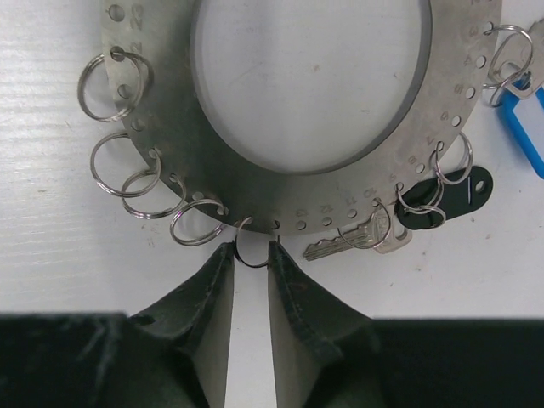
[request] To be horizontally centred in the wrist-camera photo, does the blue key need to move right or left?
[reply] left
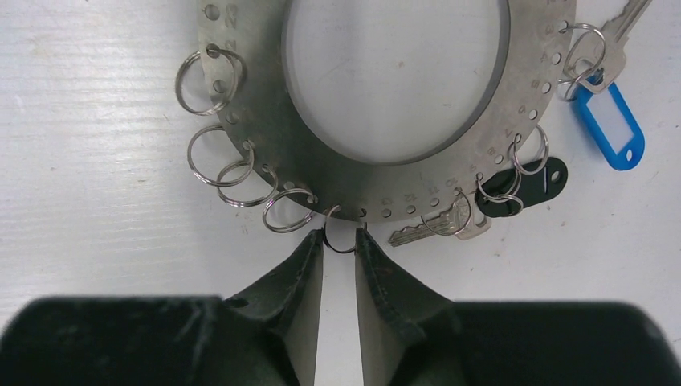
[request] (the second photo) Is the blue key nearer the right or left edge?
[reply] right
